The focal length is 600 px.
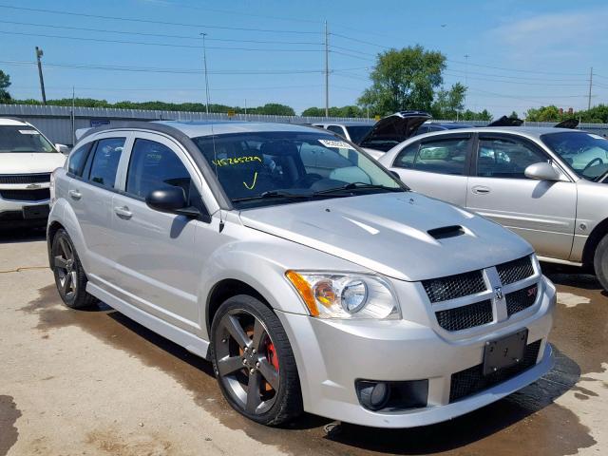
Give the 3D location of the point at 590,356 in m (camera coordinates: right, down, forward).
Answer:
(2.08, 0.94, 4.34)

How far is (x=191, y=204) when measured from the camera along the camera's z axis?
3.78 metres

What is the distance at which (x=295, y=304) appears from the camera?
292 cm

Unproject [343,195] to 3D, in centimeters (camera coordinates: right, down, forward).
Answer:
(26, -22, 393)

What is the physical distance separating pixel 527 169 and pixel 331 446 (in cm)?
387

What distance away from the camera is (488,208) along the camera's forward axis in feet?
21.0

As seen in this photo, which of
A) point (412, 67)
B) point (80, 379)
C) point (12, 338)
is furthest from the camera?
point (412, 67)

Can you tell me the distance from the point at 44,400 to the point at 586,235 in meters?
4.84

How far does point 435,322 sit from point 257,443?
1.16 m

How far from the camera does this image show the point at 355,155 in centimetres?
467

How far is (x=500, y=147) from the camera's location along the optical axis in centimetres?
654

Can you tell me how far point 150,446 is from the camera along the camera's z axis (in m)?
3.17

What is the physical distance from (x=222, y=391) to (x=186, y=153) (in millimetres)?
1546

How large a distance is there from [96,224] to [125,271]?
0.63 meters

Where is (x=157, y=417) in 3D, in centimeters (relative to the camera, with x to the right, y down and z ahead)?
(-86, 111, 349)

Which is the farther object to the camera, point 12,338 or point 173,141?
point 12,338

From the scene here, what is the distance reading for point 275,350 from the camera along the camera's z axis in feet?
10.1

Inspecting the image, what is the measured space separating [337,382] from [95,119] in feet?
97.6

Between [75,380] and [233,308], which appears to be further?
[75,380]

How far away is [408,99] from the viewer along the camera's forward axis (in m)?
75.7

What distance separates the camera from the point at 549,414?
3441 millimetres

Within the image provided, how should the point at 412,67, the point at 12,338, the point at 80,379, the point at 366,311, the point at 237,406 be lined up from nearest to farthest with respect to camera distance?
1. the point at 366,311
2. the point at 237,406
3. the point at 80,379
4. the point at 12,338
5. the point at 412,67

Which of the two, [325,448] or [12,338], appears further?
[12,338]
